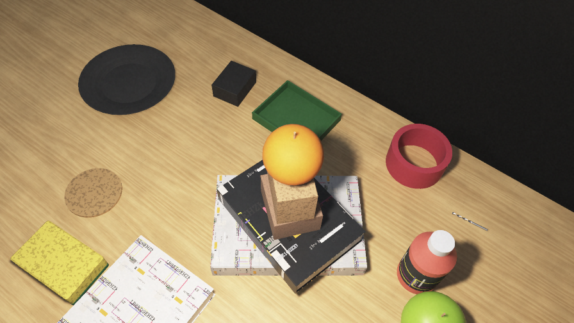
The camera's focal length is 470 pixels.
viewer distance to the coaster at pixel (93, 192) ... 73.4cm
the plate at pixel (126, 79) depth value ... 86.2cm
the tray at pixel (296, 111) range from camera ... 83.6cm
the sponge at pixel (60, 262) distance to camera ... 64.3cm
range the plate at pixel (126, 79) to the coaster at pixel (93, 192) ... 23.6cm
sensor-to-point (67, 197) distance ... 72.8cm
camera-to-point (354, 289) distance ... 66.7cm
